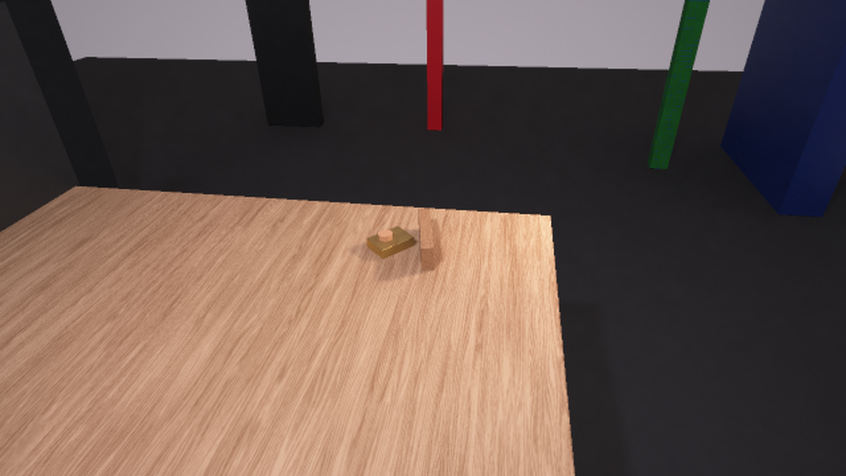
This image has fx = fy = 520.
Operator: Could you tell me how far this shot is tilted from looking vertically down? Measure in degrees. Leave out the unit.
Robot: 58
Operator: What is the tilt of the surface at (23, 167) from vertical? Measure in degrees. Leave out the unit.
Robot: 0
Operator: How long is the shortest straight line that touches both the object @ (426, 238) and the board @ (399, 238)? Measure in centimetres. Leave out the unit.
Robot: 1.0
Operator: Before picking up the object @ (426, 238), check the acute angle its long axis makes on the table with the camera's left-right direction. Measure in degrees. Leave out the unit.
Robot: 88
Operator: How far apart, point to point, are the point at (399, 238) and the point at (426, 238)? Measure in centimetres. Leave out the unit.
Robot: 7.3
